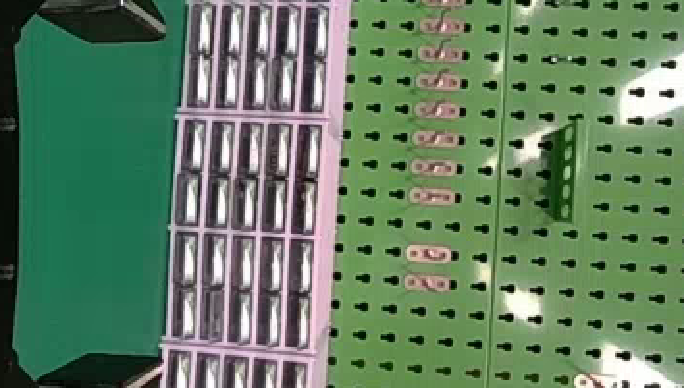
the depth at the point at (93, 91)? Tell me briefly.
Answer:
Looking through the camera, the point at (93, 91) is about 458 millimetres away.
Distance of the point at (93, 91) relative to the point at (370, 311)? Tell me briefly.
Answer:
The point at (93, 91) lies at a distance from the point at (370, 311) of about 514 millimetres.
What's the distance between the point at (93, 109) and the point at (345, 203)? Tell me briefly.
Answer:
The straight-line distance between the point at (93, 109) and the point at (345, 203) is 399 millimetres.
